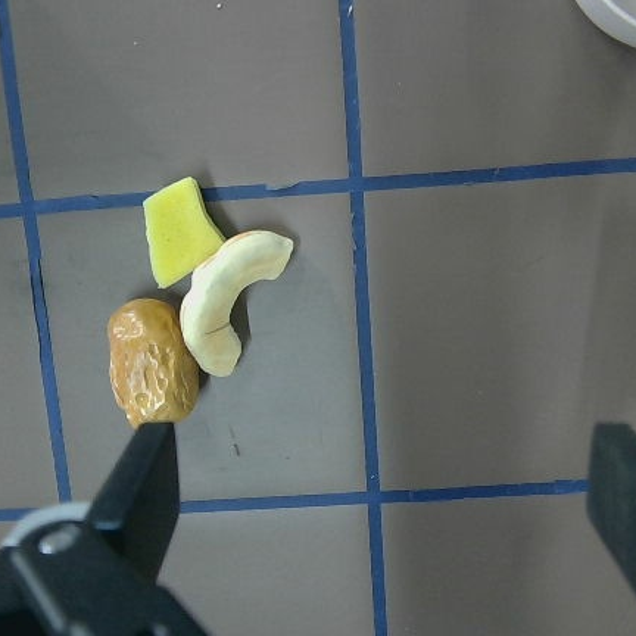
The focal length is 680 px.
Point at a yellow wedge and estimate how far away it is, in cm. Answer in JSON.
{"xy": [183, 228], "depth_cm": 48.8}
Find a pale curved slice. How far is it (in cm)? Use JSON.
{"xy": [227, 299], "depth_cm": 47.5}
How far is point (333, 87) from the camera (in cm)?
49.1
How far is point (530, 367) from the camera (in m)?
0.496
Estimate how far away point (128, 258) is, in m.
0.506
